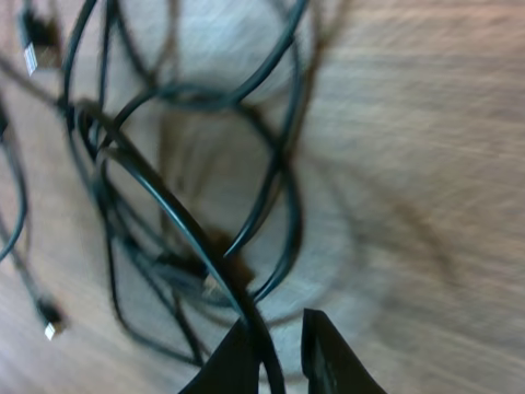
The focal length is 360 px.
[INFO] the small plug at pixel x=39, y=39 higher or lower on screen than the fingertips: Higher
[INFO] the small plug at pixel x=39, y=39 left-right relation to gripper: Left
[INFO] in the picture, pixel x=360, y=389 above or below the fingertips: Below
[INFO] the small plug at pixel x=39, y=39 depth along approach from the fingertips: 5 inches
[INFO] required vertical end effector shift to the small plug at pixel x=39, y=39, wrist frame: Up 3 inches
